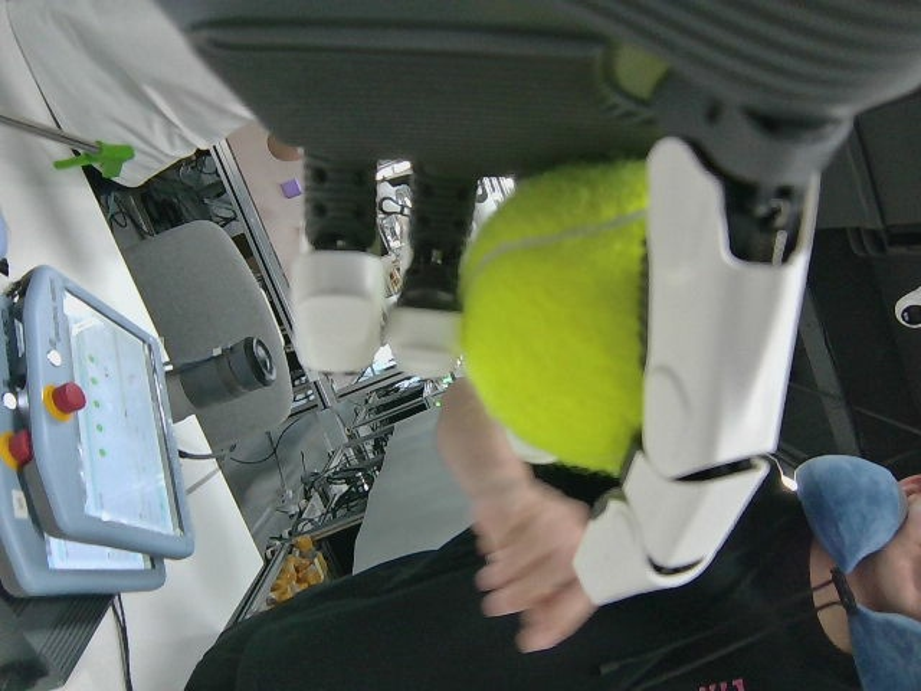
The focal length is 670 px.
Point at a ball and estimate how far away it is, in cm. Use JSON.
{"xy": [554, 267], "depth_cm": 10.6}
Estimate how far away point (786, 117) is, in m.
0.066
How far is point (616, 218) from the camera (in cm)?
10.3
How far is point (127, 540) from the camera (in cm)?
60.9
